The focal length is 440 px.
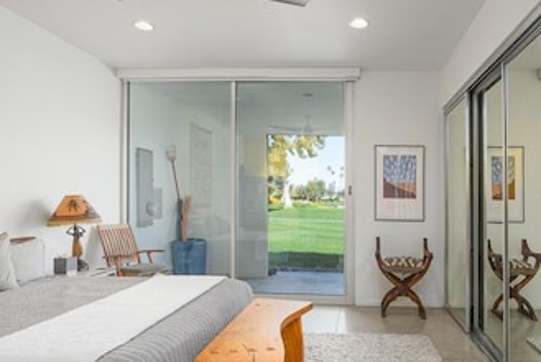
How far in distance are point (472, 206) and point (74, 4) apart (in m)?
3.87

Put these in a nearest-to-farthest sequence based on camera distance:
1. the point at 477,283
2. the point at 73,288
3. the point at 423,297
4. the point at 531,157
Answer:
1. the point at 531,157
2. the point at 73,288
3. the point at 477,283
4. the point at 423,297

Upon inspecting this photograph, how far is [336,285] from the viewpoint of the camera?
520 cm

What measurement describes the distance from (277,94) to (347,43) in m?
1.25

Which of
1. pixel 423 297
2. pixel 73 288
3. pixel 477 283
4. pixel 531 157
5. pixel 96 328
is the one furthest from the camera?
pixel 423 297

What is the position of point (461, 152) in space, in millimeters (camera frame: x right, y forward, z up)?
(2001, 4415, 287)

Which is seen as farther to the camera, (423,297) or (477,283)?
(423,297)

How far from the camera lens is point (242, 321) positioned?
2.66m

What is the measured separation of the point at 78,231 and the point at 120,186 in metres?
1.37

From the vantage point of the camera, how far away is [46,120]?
4.43 m

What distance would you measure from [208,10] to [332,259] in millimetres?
3033

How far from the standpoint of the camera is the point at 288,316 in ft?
9.11

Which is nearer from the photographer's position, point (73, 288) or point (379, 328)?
point (73, 288)

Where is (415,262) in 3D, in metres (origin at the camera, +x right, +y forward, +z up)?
(1.64, 4.70, -0.93)

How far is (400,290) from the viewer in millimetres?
4556

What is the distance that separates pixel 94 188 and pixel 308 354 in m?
3.15

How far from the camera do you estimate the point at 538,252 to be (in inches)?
101

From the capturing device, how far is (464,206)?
4190 millimetres

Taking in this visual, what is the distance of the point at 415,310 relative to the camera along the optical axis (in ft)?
15.7

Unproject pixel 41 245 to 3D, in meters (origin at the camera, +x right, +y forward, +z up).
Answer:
(-1.93, 3.91, -0.58)

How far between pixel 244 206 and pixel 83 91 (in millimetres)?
2129

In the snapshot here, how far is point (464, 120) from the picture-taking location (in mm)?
4320

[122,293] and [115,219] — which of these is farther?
[115,219]
